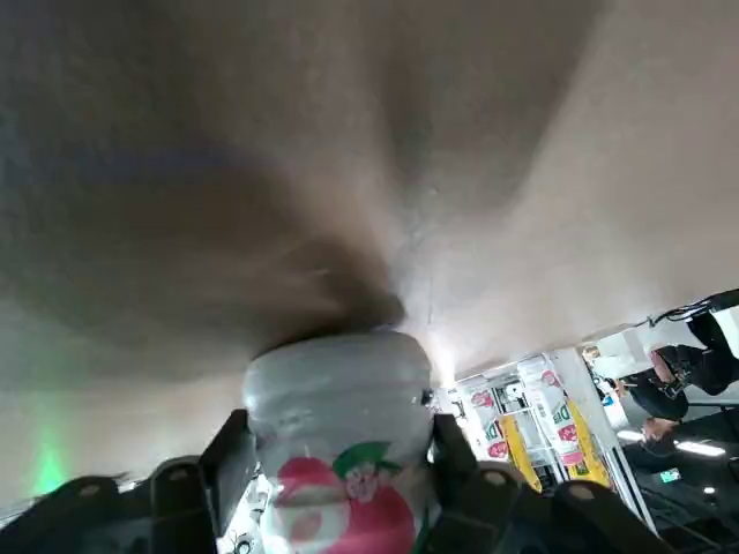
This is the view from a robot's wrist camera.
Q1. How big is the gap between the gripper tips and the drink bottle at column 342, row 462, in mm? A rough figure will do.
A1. ~47 millimetres

